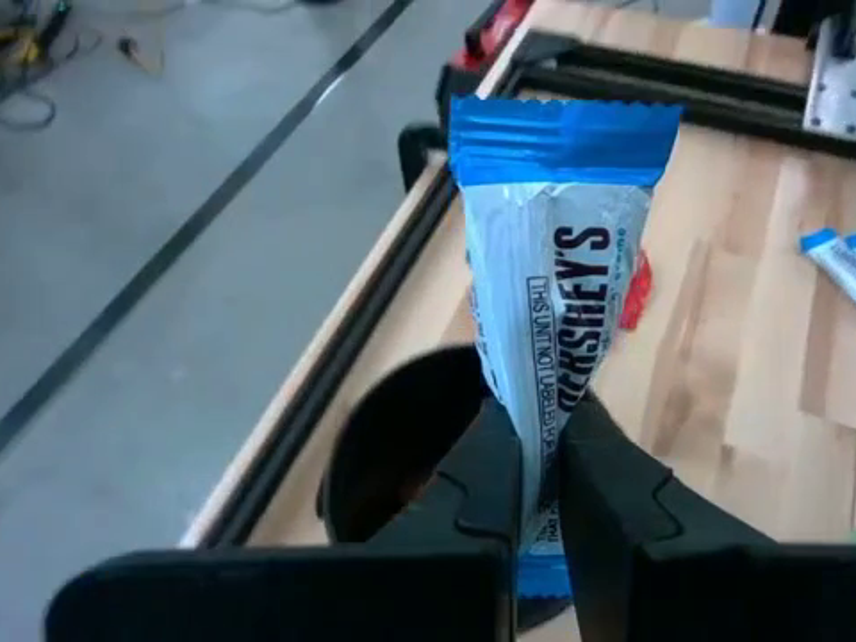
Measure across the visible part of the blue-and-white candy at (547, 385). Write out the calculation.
True span ≈ 8.3 cm
Opposite edges: (534, 598), (565, 100)
Apparent span = √((565 - 534)² + (598 - 100)²) = 499 px
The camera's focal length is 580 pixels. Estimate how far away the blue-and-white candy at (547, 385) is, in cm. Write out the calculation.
Depth = focal length × true span / apparent span = 580 × 8.3 / 499 = 9.6 cm
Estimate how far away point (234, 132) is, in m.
1.914
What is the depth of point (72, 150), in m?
1.901
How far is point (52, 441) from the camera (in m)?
1.339
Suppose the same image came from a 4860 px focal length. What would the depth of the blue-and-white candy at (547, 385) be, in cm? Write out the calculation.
Depth = focal length × true span / apparent span = 4860 × 8.3 / 499 = 80.8 cm
